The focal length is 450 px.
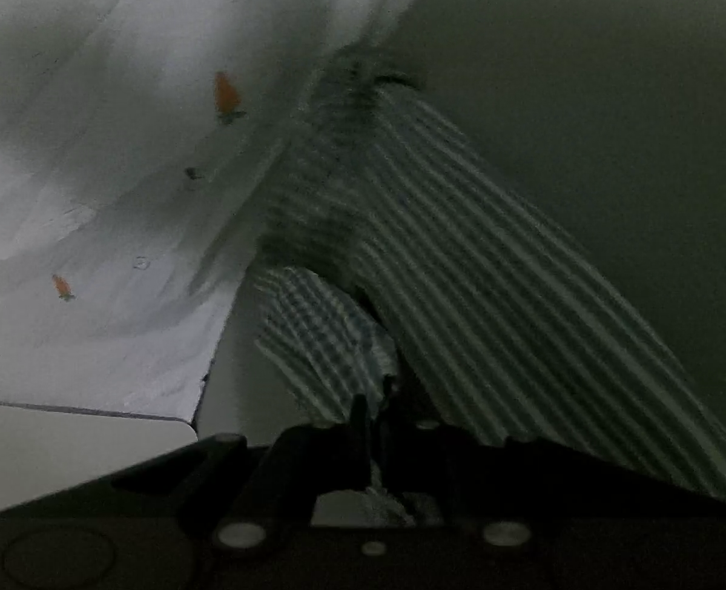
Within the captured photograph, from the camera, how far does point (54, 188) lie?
18.73 inches

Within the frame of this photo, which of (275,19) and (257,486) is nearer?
(257,486)

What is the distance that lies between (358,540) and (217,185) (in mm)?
569

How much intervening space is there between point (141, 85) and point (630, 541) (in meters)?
0.548

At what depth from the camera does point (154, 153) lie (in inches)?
19.59

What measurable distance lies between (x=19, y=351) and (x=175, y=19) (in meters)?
0.653

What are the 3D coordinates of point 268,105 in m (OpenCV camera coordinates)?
(-0.113, -0.225, 0.492)

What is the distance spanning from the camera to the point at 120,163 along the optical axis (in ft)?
1.606

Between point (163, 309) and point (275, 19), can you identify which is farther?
point (163, 309)

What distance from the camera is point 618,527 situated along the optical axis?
5.0 centimetres

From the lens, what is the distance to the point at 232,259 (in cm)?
66.5

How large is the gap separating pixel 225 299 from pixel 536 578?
72.4cm

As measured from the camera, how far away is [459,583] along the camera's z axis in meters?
0.045

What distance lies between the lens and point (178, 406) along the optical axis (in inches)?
34.83

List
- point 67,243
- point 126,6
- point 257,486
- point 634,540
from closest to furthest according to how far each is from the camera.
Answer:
1. point 634,540
2. point 257,486
3. point 126,6
4. point 67,243

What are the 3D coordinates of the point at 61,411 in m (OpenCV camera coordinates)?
(-0.654, 0.250, 0.790)

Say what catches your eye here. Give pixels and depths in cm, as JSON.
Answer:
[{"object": "white sheet", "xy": [96, 25], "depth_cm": 35.1}, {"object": "pale flat ledge", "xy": [36, 448], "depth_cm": 71.4}]

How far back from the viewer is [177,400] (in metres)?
0.872
